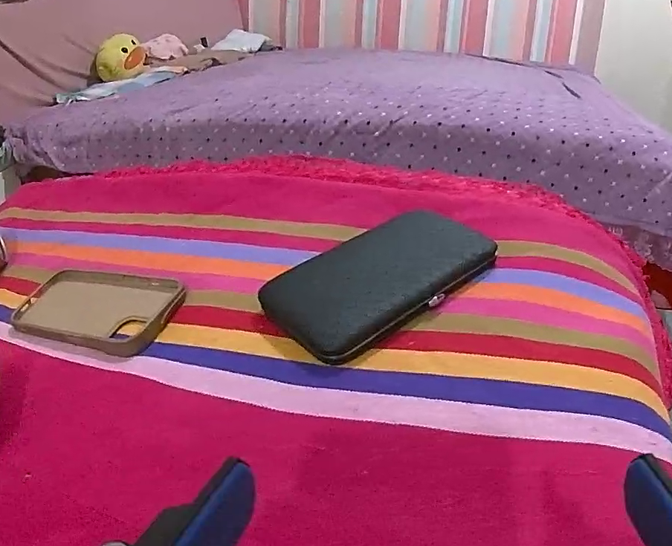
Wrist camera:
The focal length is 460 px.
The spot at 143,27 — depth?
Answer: 1.982 m
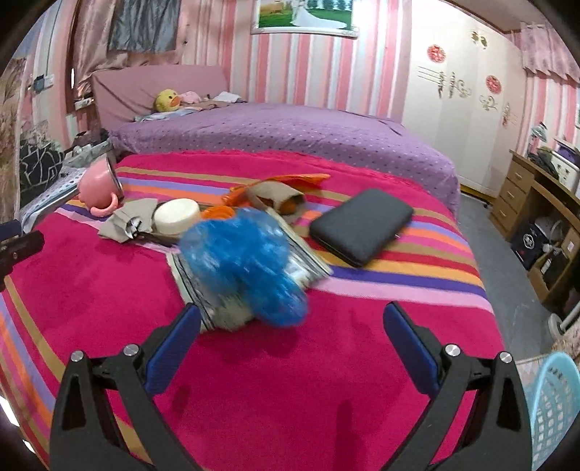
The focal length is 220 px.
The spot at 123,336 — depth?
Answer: 0.128 m
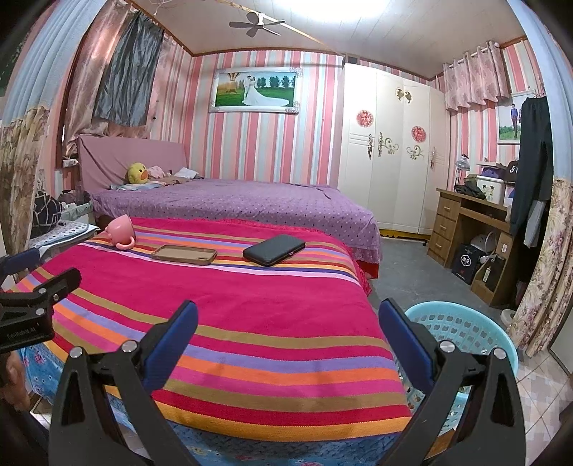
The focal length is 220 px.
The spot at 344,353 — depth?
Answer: 0.234 m
